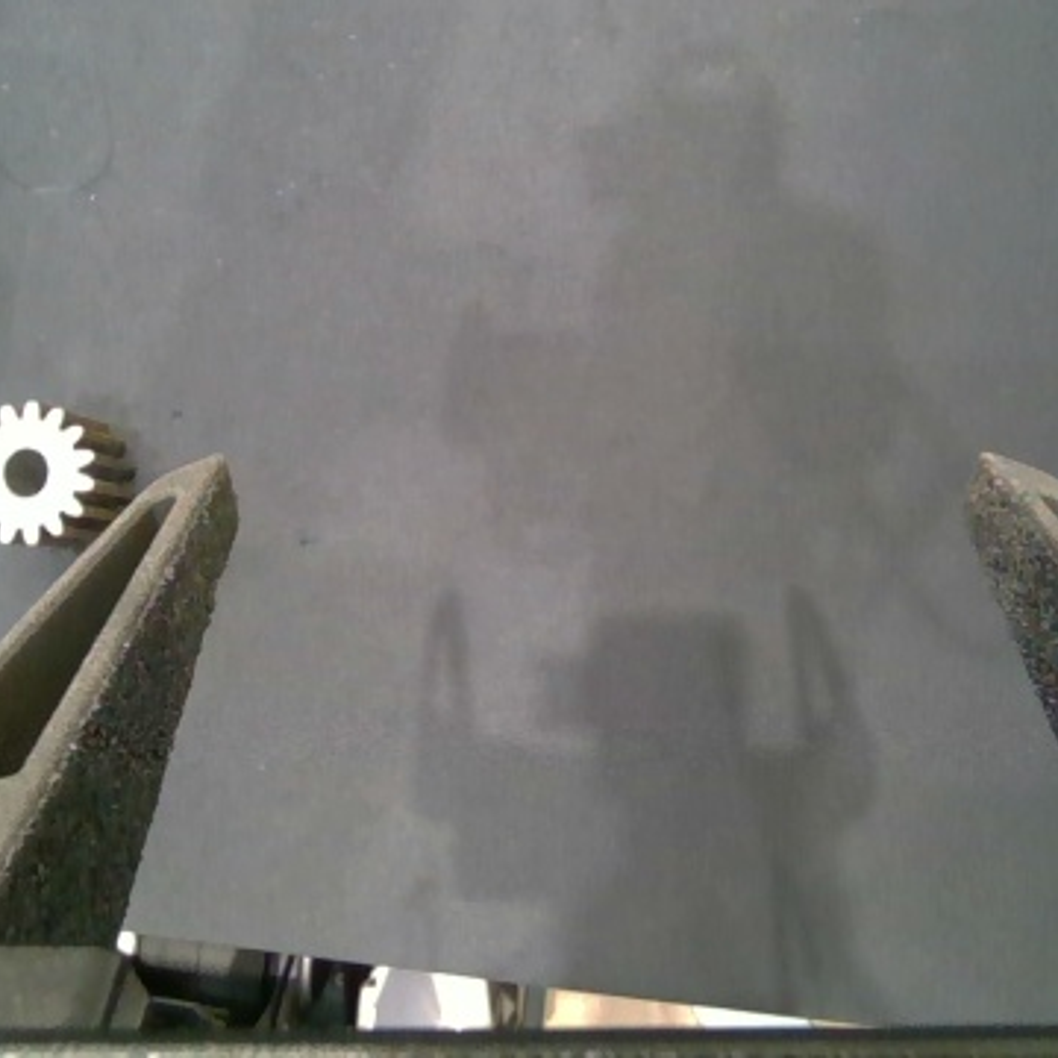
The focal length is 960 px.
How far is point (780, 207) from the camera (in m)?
0.285
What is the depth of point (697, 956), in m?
0.271
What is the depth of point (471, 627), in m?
0.285
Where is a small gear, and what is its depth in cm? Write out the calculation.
Position in the image: (45, 474)
Endpoints: (45, 412), (45, 536)
Apparent size = 536 - 412 = 124 px
Actual size ≈ 3.6 cm
Distance = focal length × actual size / apparent size = 960 × 3.6 / 124 = 27.9 cm
